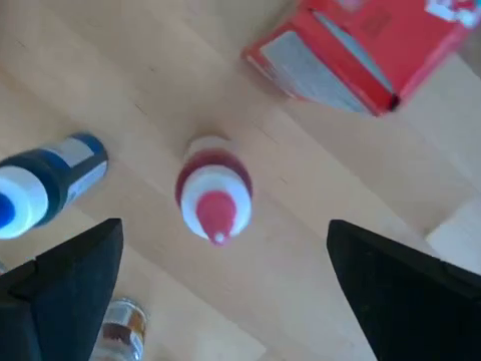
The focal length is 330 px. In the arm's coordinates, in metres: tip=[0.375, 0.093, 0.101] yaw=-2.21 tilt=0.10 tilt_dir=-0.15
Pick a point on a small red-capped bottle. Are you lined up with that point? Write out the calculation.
Small red-capped bottle: pixel (214, 201)
Spot straight below the gripper: (228, 223)
Error right in the image: about -0.005 m
Error up in the image: about 0.007 m
Image right, in the arm's axes = (cos(yaw), sin(yaw)) = (cos(-2.21), sin(-2.21)) = (-0.597, -0.803)
Image up, in the arm's axes = (-sin(yaw), cos(yaw)) = (0.803, -0.597)
Move = error right * image right + error up * image up = -0.005 * (-0.597, -0.803) + 0.007 * (0.803, -0.597) = (0.009, 0.000) m
New position = tip + move = (0.375, 0.093) + (0.009, 0.000) = (0.384, 0.093) m
Length of the move = sqrt(0.009^2 + 0.000^2) = 0.009 m
Lined up (within 0.02 m)? 0.009 < 0.02, so yes
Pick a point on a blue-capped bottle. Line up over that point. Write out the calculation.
Blue-capped bottle: pixel (29, 196)
Spot straight below the gripper: (228, 223)
Error right in the image: about -0.079 m
Error up in the image: about 0.006 m
Image right, in the arm's axes = (cos(yaw), sin(yaw)) = (cos(-2.21), sin(-2.21)) = (-0.597, -0.803)
Image up, in the arm's axes = (-sin(yaw), cos(yaw)) = (0.803, -0.597)
Move = error right * image right + error up * image up = -0.079 * (-0.597, -0.803) + 0.006 * (0.803, -0.597) = (0.052, 0.060) m
New position = tip + move = (0.375, 0.093) + (0.052, 0.060) = (0.427, 0.153) m
Length of the move = sqrt(0.052^2 + 0.060^2) = 0.079 m
Lined up before moving (within 0.02 m)? 0.079 >= 0.02, so no
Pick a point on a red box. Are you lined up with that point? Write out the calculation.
Red box: pixel (370, 50)
Spot straight below the gripper: (228, 223)
Error right in the image: about 0.034 m
Error up in the image: about 0.056 m
Image right, in the arm's axes = (cos(yaw), sin(yaw)) = (cos(-2.21), sin(-2.21)) = (-0.597, -0.803)
Image up, in the arm's axes = (-sin(yaw), cos(yaw)) = (0.803, -0.597)
Move = error right * image right + error up * image up = 0.034 * (-0.597, -0.803) + 0.056 * (0.803, -0.597) = (0.025, -0.061) m
New position = tip + move = (0.375, 0.093) + (0.025, -0.061) = (0.400, 0.032) m
Length of the move = sqrt(0.025^2 + (-0.061)^2) = 0.066 m
Lined up (within 0.02 m)? 0.066 >= 0.02, so no
